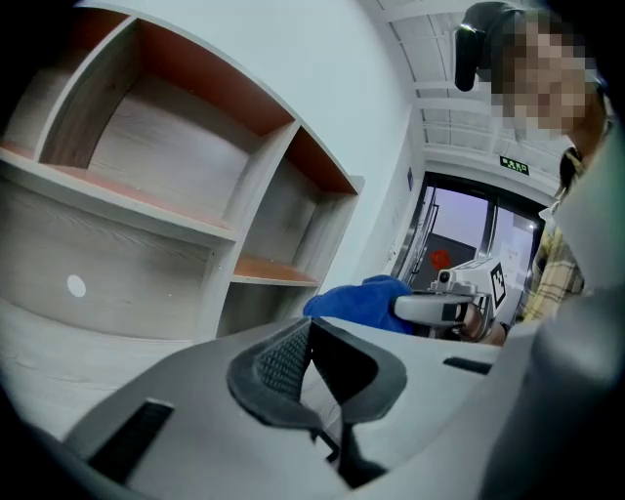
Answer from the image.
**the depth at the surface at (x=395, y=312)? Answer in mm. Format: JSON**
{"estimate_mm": 131}

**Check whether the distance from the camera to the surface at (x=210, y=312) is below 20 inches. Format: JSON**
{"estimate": true}

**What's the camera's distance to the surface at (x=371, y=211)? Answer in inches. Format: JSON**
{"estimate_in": 29.9}

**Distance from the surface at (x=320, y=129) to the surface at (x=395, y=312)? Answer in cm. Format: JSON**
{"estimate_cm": 50.2}

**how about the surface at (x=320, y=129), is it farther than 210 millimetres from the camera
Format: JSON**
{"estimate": true}

